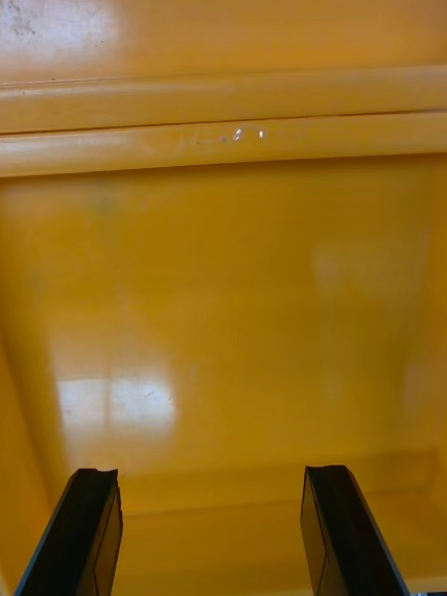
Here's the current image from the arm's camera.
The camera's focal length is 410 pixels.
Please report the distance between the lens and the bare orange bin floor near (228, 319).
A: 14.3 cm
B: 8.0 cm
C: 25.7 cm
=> C: 25.7 cm
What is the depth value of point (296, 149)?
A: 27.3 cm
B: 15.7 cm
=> B: 15.7 cm
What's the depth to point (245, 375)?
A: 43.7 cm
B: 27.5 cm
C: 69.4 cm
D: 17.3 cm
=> B: 27.5 cm
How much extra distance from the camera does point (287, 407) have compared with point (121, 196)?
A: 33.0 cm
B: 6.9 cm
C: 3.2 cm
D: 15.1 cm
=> B: 6.9 cm
